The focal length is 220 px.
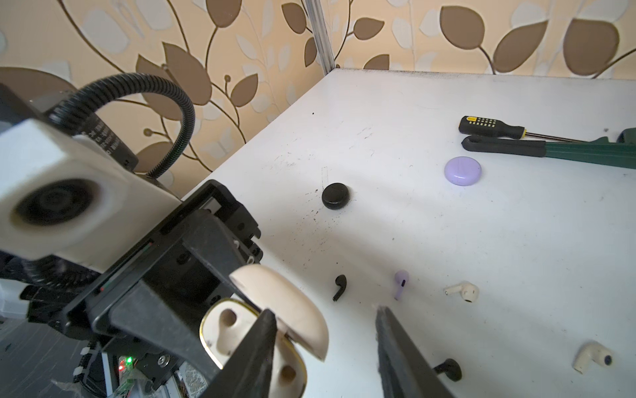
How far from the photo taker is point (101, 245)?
11.1cm

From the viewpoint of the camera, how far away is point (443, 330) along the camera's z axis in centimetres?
24.1

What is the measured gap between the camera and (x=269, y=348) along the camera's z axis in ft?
0.273

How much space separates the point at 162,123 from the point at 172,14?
0.218 m

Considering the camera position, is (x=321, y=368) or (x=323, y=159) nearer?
(x=321, y=368)

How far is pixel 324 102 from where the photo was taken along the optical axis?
0.643 meters

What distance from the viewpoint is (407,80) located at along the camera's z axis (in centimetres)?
58.9

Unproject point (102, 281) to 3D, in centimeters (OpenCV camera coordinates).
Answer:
(-12.1, 4.5, 12.1)

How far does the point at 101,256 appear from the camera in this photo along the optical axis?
11.6 centimetres

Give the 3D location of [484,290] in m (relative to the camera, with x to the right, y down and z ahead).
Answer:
(0.180, 0.103, 0.253)

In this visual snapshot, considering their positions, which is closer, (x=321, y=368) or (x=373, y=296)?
(x=321, y=368)

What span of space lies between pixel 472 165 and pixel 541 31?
1.092ft

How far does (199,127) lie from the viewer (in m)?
0.590

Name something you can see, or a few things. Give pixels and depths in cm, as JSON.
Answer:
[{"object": "black earbud", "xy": [342, 284], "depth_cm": 29.6}, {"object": "lavender earbud", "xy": [401, 283], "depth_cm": 27.2}, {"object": "white earbud", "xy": [464, 291], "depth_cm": 25.7}]

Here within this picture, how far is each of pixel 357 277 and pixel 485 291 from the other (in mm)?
146

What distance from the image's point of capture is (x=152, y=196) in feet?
0.400

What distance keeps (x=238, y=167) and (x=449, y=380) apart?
0.534 metres
